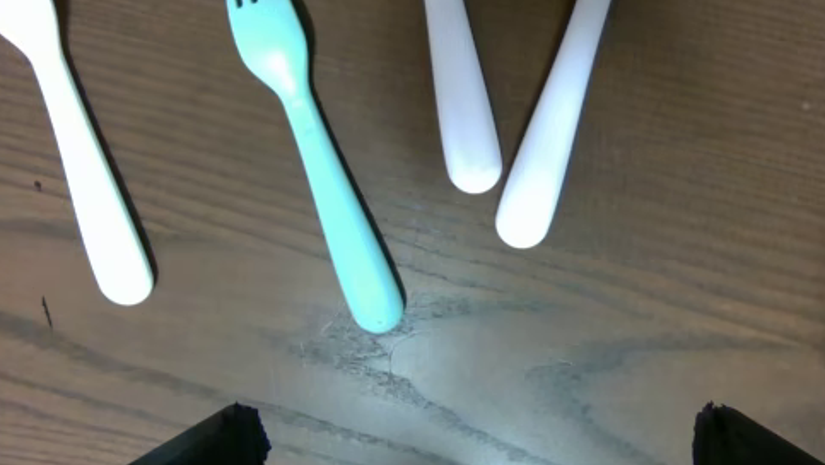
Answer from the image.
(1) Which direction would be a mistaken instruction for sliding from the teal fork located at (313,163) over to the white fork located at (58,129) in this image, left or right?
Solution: right
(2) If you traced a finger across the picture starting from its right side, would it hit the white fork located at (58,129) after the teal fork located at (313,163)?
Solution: yes
